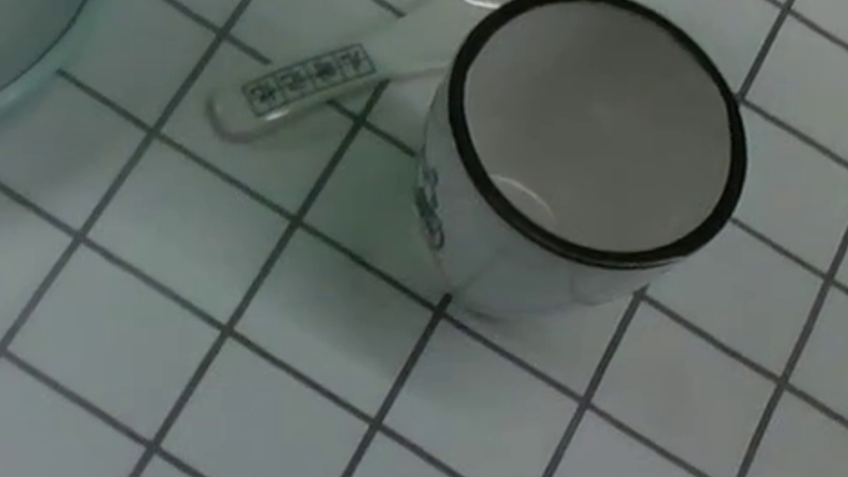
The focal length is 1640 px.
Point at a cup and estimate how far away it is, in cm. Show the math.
Pixel: (578, 185)
Opposite edges: (419, 170), (742, 121)
Size in pixels = sqrt((742 - 419)^2 + (170 - 121)^2) = 327 px
True size: about 8.5 cm
Distance from the camera = focal length * true size / size in pixels = 1640 * 8.5 / 327 = 42.6 cm
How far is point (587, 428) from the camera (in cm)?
47.0
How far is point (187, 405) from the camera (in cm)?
44.6
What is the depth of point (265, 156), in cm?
48.1
